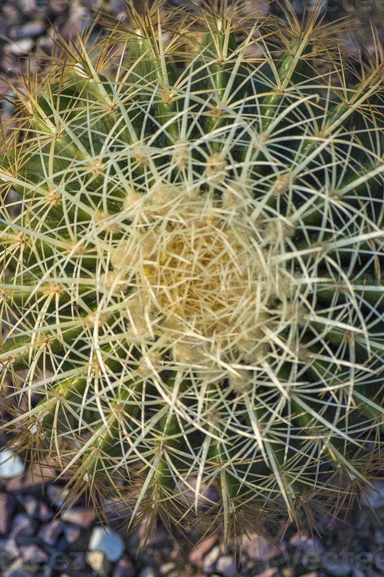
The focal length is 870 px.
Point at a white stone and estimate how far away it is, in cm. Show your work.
Pixel: (106, 543)
Endpoints: (92, 531), (121, 554)
Apparent size = √((121 - 92)² + (554 - 531)²) = 37 px
Real size ≈ 2.5 cm
Depth = focal length × real size / apparent size = 870 × 2.5 / 37 = 58.8 cm
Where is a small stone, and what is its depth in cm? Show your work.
Pixel: (259, 548)
Endpoints: (242, 543), (279, 554)
Apparent size = √((279 - 242)² + (554 - 543)²) = 39 px
Real size ≈ 2.5 cm
Depth = focal length × real size / apparent size = 870 × 2.5 / 39 = 55.8 cm
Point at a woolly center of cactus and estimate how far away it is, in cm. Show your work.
Pixel: (196, 281)
Endpoints: (154, 195), (235, 362)
Apparent size = √((235 - 154)² + (362 - 195)²) = 186 px
Real size ≈ 8.4 cm
Depth = focal length × real size / apparent size = 870 × 8.4 / 186 = 39.3 cm
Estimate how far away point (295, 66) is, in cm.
42.6
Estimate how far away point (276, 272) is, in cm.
38.2
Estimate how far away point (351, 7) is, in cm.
63.3
